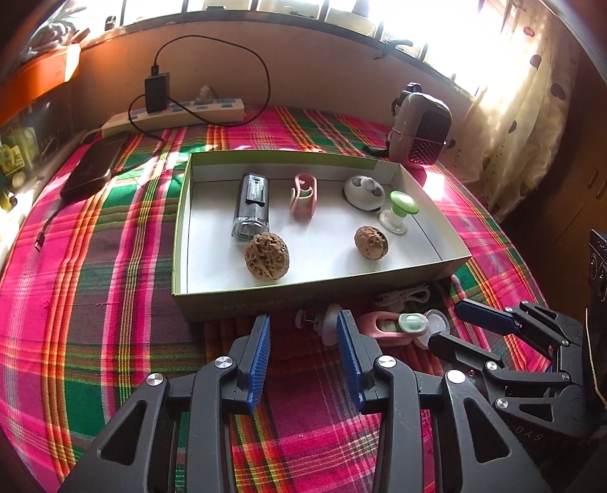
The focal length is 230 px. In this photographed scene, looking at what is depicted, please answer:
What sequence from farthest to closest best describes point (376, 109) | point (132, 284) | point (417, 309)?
point (376, 109), point (417, 309), point (132, 284)

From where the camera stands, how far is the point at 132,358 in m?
0.105

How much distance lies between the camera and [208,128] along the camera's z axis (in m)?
0.298

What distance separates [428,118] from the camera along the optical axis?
0.269 metres

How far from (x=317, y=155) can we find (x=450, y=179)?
1.125ft

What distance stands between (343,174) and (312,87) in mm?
322

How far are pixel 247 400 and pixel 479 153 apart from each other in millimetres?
840

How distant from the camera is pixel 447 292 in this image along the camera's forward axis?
19.2 centimetres

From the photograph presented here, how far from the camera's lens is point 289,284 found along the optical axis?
0.396 feet

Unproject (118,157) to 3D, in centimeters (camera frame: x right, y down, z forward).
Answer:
(-24.2, -13.2, 21.4)

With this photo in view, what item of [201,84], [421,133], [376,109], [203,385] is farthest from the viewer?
[376,109]

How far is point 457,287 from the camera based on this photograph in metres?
0.200

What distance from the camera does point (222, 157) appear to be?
0.195 meters

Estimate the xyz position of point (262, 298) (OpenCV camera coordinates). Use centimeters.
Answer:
(-2.2, 2.2, 12.4)

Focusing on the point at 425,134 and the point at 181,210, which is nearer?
the point at 181,210

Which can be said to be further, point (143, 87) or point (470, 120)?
point (470, 120)

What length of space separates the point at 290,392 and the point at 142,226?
0.566 ft

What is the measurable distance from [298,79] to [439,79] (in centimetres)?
39.6

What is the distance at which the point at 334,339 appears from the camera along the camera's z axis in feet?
0.432

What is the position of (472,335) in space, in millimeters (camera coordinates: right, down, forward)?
(158, 72, 168)

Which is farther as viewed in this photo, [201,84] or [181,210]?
[201,84]

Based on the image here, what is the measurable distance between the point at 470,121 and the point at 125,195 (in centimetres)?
87.9

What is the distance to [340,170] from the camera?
24.5 centimetres
